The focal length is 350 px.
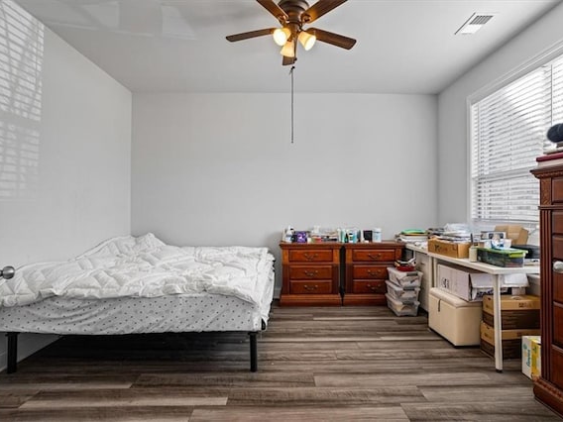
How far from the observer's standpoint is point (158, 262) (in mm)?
3369

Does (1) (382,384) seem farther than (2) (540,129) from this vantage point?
No

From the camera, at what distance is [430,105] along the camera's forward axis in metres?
4.56

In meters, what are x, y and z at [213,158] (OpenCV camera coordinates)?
(-0.88, -0.68, 4.57)

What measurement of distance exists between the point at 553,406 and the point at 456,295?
1.08m

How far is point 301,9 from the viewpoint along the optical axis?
235 cm

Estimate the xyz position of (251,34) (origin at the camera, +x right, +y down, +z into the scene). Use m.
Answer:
(-0.22, -1.29, 2.54)

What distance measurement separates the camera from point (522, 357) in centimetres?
232

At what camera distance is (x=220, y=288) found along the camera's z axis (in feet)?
7.67

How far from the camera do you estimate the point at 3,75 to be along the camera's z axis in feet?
8.37

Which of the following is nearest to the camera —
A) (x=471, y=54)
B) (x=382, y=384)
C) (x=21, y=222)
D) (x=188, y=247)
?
(x=382, y=384)

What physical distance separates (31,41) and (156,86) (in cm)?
161

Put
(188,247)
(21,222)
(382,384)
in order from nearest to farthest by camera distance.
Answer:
1. (382,384)
2. (21,222)
3. (188,247)

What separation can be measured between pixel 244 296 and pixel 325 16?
2.24 m

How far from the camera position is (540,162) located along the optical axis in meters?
1.99

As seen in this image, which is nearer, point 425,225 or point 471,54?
point 471,54

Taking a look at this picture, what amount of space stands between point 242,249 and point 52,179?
2.00m

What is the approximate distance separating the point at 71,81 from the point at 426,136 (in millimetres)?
4105

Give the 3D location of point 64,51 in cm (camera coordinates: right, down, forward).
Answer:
(-197, -146, 321)

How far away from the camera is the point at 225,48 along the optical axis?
10.9ft

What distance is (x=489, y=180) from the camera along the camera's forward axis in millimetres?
3529

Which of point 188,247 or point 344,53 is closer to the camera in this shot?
point 344,53

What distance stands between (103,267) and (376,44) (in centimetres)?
316
